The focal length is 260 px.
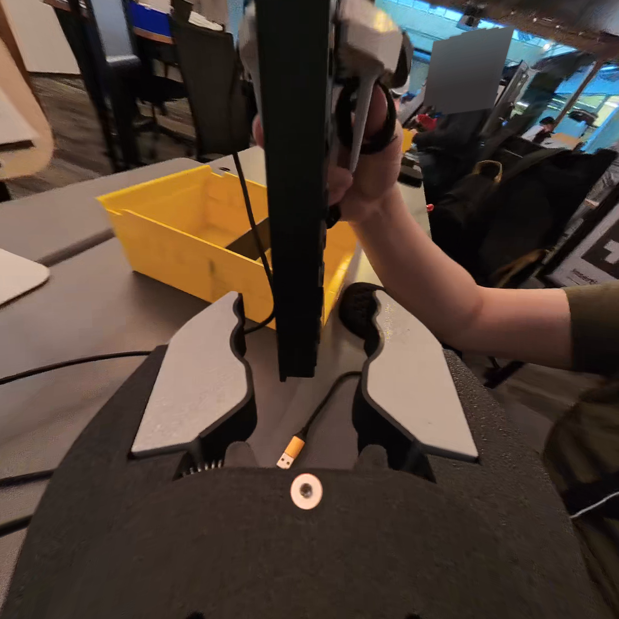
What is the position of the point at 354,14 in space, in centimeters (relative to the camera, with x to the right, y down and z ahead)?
(1.5, -9.8, 8.6)

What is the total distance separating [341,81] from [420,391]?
0.478 ft

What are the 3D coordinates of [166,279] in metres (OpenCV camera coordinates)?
(-0.195, -0.041, 0.354)

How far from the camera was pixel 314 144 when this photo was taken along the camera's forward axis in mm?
89

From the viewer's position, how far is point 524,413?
1.631 ft

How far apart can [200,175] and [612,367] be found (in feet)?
2.047

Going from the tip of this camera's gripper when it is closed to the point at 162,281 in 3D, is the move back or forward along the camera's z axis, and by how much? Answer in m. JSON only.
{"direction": "forward", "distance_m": 0.215}

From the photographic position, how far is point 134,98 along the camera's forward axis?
226.8 cm

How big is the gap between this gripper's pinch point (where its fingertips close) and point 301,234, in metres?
0.041

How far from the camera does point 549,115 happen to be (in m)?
4.460

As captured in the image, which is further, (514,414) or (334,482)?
(514,414)

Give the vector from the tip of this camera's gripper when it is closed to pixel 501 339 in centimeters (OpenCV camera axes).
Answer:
(25.7, 4.8, 20.3)

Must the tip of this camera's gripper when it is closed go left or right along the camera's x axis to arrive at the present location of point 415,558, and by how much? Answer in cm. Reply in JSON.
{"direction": "right", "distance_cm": 1.8}

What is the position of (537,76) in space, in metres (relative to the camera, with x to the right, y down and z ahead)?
(3.977, -4.067, 4.529)

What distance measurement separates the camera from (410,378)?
79 mm

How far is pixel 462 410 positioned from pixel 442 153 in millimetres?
2156

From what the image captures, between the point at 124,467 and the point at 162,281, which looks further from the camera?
the point at 162,281

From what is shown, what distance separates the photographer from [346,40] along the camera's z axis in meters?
0.087

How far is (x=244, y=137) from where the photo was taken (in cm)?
140.0

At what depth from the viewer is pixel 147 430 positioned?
0.063 meters

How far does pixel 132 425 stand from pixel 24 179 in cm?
261.5

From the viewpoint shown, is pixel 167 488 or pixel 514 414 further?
pixel 514 414

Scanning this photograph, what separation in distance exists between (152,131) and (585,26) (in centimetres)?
636.9

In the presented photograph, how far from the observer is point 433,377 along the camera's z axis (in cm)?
7.9

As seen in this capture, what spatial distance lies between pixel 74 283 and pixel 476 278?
1.261 metres

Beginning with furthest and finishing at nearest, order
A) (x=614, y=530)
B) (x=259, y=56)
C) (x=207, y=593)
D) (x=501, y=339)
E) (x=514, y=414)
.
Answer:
1. (x=514, y=414)
2. (x=501, y=339)
3. (x=614, y=530)
4. (x=259, y=56)
5. (x=207, y=593)

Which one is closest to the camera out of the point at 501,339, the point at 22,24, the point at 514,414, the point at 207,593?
the point at 207,593
